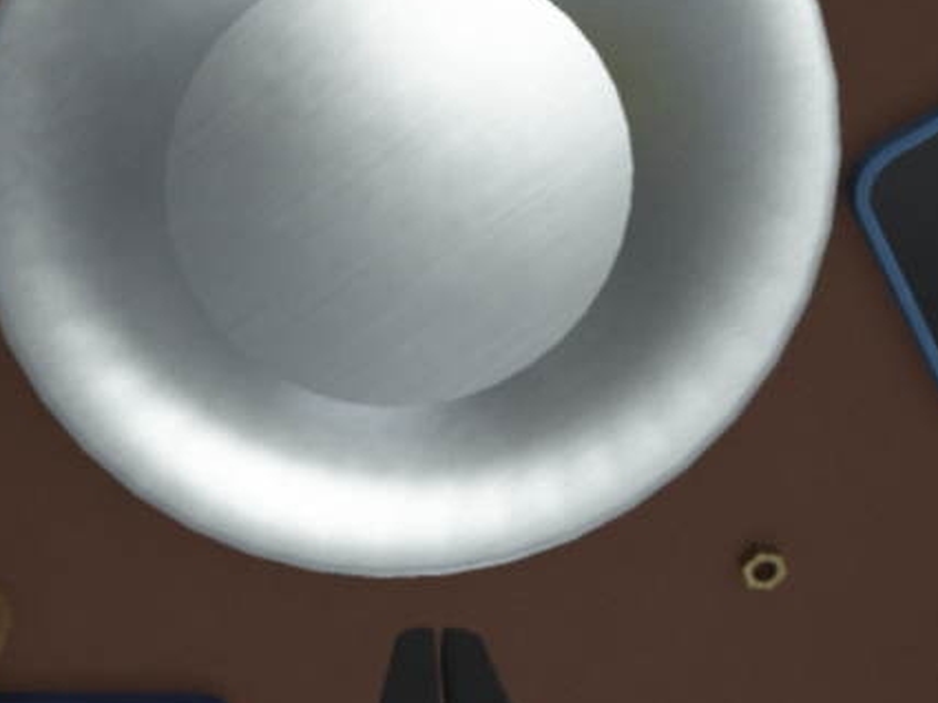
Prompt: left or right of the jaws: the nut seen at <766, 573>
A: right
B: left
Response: A

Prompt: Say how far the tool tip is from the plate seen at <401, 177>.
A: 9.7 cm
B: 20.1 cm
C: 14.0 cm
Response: C

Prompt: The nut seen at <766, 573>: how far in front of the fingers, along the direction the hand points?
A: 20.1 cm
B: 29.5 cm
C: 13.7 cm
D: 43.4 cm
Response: C

